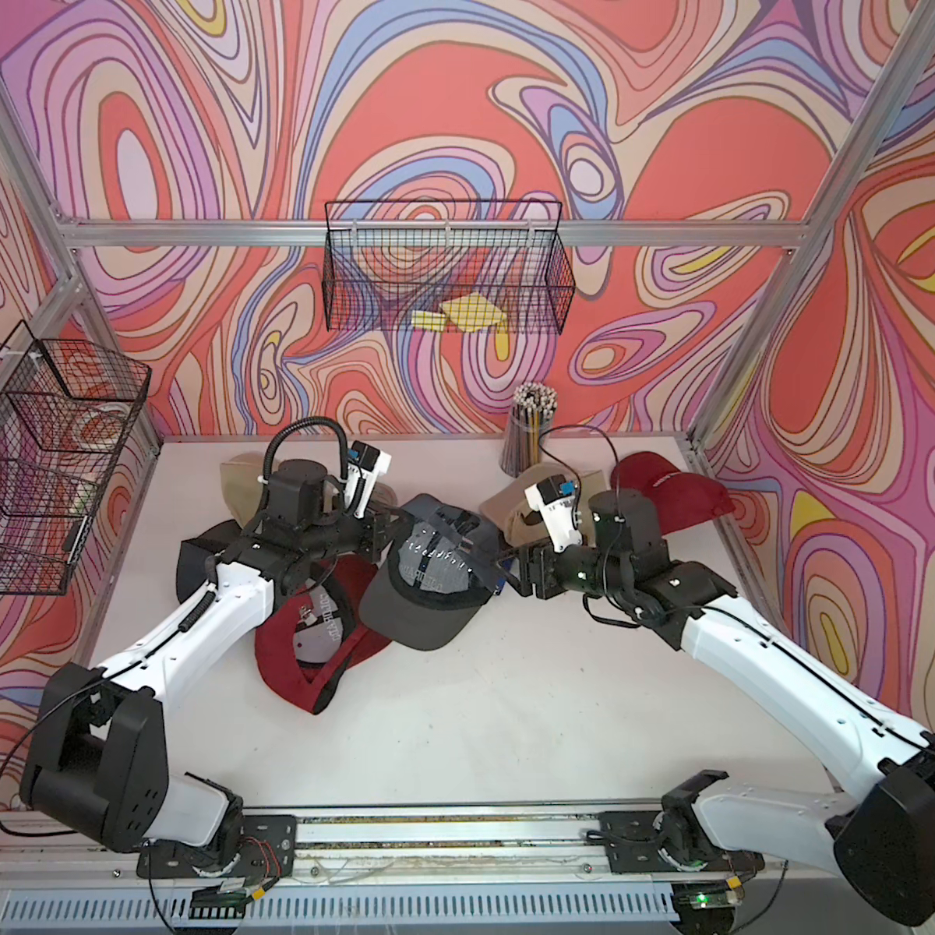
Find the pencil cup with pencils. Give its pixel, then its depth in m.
(530, 421), 1.046 m
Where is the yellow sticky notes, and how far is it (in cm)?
(469, 311), 92.3 cm
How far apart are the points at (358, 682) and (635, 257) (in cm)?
84.3
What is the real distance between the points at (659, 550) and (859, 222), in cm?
64.3
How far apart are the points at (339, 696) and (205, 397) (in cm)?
67.6
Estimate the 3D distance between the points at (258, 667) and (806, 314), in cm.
106.0
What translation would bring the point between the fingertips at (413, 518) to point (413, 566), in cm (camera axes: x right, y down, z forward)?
0.3, 8.3, 12.5
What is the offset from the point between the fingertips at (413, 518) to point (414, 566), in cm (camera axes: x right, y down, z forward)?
0.4, 8.3, 12.5
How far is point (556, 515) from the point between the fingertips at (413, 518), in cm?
19.9
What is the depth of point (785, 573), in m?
1.008
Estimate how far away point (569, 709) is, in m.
0.870
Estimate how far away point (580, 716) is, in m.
0.868
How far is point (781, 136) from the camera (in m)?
0.825
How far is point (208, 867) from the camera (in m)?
0.683
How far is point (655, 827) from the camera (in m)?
0.755
